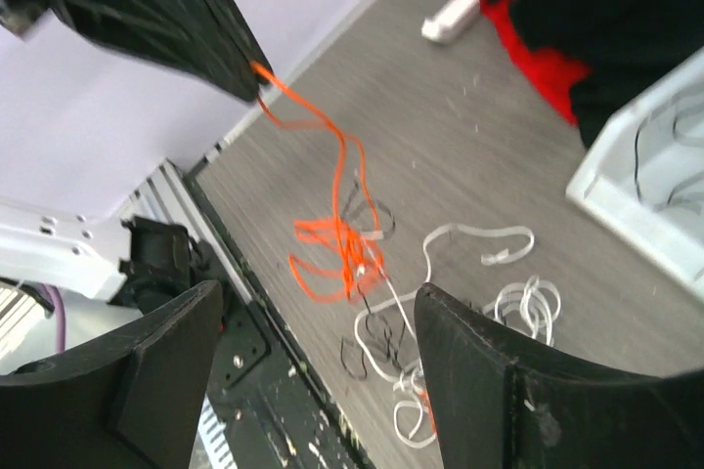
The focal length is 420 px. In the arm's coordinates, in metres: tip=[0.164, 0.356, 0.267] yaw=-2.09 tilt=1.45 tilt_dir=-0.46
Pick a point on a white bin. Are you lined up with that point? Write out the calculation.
White bin: at (658, 180)
Going straight down, the gripper lands at: (463, 406)
Offset right in the image ≈ 0.183 m
Offset up in the image ≈ 0.149 m
Image right, in the arm's axes = (cos(yaw), sin(yaw)) = (cos(-2.09), sin(-2.09)) = (-0.496, -0.868)
Image up, in the arm's axes = (-sin(yaw), cos(yaw)) = (0.868, -0.496)
Move = offset right * image right + offset up * image up = 0.183 * (-0.496, -0.868) + 0.149 * (0.868, -0.496) = (0.039, -0.233) m
New position = tip + move = (0.164, 0.356) + (0.039, -0.233) = (0.203, 0.123) m
Distance to move = sqrt(0.039^2 + (-0.233)^2) = 0.236 m
Lined up (within 0.02 m)? 0.236 >= 0.02, so no
